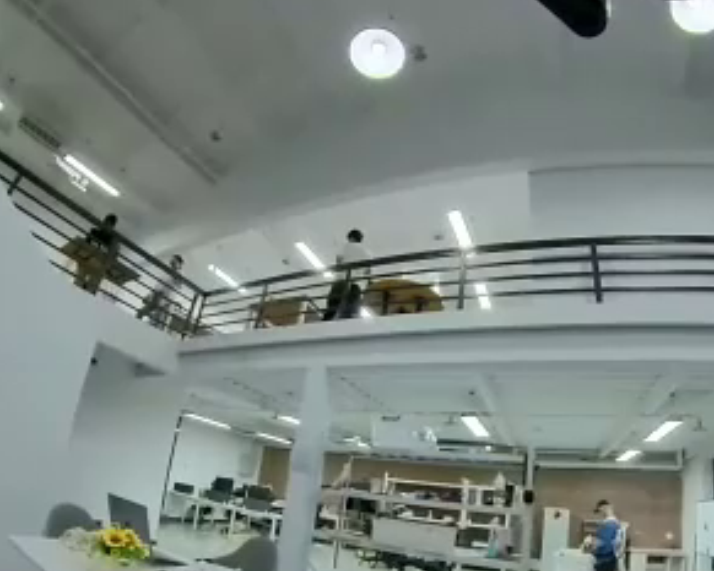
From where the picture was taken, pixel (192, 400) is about 233.6 inches away.
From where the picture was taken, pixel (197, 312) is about 213.9 inches away.
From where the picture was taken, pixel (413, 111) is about 187.3 inches away.
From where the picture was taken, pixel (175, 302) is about 195.8 inches away.
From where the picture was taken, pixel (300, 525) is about 111.2 inches away.
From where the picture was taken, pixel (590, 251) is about 129.6 inches away.
